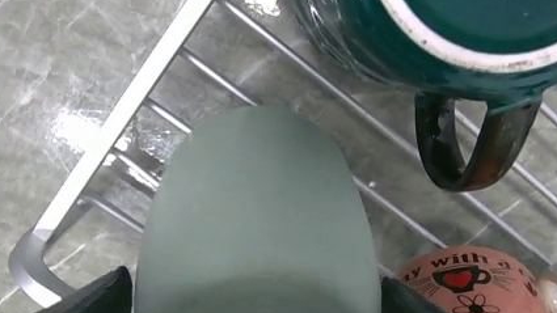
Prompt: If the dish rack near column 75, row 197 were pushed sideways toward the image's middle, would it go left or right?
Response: right

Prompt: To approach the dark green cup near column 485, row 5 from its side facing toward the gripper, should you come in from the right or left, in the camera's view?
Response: left

